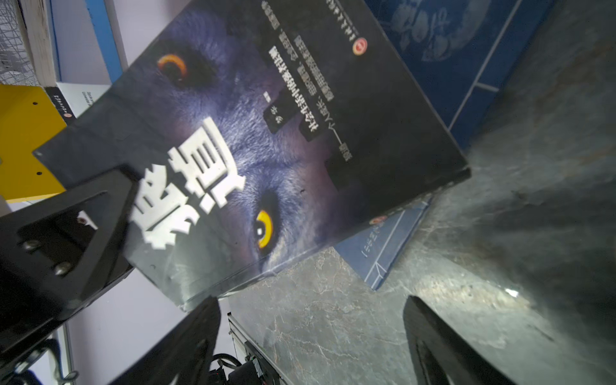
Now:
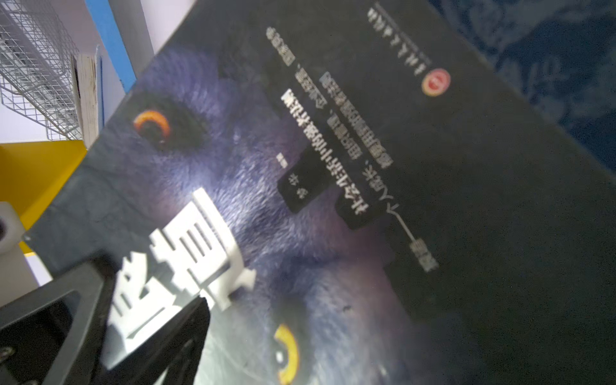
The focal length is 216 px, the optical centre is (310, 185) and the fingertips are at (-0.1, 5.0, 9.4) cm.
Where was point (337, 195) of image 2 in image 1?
[300, 120]
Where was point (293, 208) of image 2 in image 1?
[272, 130]
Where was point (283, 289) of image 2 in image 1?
[263, 186]
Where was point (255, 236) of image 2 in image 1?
[246, 151]
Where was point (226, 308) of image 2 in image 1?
[223, 205]
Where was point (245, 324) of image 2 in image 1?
[237, 214]
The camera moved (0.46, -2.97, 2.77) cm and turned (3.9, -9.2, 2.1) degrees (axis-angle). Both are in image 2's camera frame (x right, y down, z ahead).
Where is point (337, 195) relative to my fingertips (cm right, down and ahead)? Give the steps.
In image 1: (300, 120)
Lens distortion: small, but non-square pixels can throw off triangulation
Depth: about 7.6 cm
Right of the camera = (x - centre x) * depth / focal length = (337 - 310) * 7.6 / 216 = 0.9 cm
Down from the camera = (y - centre y) * depth / focal length = (195 - 185) * 7.6 / 216 = 0.4 cm
Offset = (right, down, depth) - fingertips = (0.9, 0.4, 7.6) - (-0.1, 5.0, 9.4) = (1.0, -4.6, -1.8) cm
Between the fingers? no
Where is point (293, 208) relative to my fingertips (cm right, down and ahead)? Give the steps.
In image 1: (272, 130)
Lens distortion: small, but non-square pixels can throw off triangulation
Depth: about 8.1 cm
Right of the camera = (x - centre x) * depth / focal length = (293 - 310) * 8.1 / 216 = -0.6 cm
Down from the camera = (y - centre y) * depth / focal length = (208 - 185) * 8.1 / 216 = 0.9 cm
Offset = (right, down, depth) - fingertips = (-0.6, 0.9, 8.1) - (-0.1, 5.0, 9.4) = (-0.5, -4.1, -1.3) cm
Between the fingers? no
